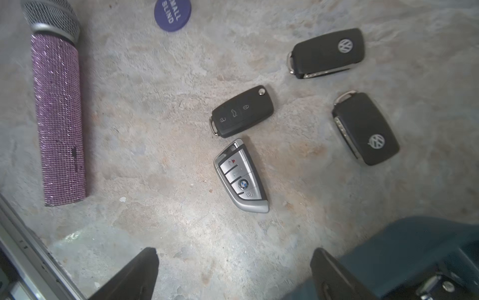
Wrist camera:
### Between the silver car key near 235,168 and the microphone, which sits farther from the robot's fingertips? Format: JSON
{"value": "microphone"}

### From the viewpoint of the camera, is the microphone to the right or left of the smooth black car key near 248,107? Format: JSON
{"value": "left"}

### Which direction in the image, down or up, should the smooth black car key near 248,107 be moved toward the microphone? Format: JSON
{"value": "up"}

